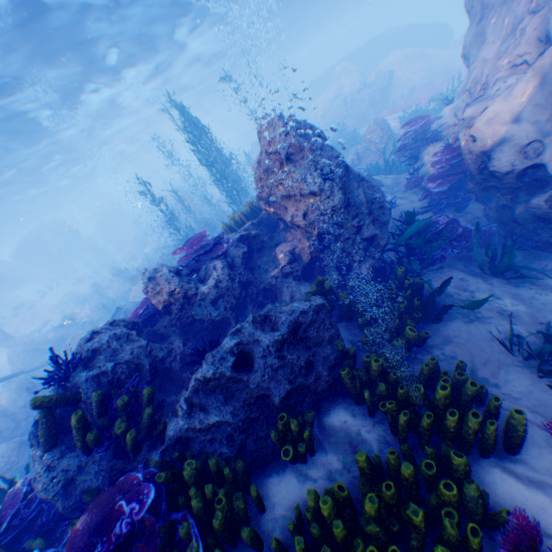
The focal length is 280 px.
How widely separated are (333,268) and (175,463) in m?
4.94

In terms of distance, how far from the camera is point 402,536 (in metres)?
2.70

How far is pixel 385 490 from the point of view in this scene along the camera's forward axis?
2572 mm

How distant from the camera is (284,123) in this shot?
5910 millimetres

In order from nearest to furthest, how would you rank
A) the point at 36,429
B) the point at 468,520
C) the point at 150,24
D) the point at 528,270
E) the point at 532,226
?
1. the point at 468,520
2. the point at 36,429
3. the point at 528,270
4. the point at 532,226
5. the point at 150,24

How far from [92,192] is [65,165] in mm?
30258

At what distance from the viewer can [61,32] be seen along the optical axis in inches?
503

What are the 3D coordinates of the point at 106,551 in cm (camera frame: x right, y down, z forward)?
(-153, 248, 249)

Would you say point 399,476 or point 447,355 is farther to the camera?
point 447,355

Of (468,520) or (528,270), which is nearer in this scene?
(468,520)

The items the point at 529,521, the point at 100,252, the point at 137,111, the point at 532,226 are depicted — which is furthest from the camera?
the point at 100,252

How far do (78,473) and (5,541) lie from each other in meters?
1.28

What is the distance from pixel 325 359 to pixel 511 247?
4687mm

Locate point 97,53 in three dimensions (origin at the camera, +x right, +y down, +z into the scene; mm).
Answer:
(-10239, -12768, 15867)

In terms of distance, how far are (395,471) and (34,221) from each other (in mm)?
63079

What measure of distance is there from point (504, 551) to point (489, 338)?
3.25 meters

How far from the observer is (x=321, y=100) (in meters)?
35.2

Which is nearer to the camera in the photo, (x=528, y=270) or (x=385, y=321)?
(x=385, y=321)

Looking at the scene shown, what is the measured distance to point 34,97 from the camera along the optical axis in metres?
16.0

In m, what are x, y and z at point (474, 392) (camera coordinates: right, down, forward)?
(2.33, 1.37, 3.23)

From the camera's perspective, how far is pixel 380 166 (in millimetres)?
15539

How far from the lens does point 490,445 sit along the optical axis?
302 cm

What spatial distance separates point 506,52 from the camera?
7863 mm
